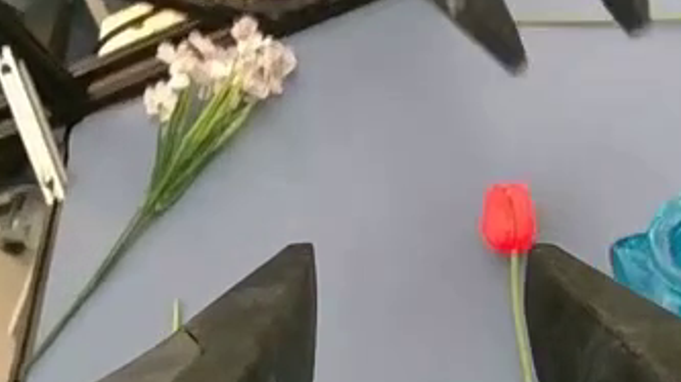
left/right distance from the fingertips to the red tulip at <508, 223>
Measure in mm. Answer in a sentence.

The lateral shift required before the jaws line up with the red tulip at <508, 223> is 80mm right.

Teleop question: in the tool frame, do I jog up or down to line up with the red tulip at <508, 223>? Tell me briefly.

Shift down.

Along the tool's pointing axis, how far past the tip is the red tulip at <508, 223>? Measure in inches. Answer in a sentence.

Projected onto the approach axis, the distance from the fingertips to the red tulip at <508, 223> comes to 10.9in.

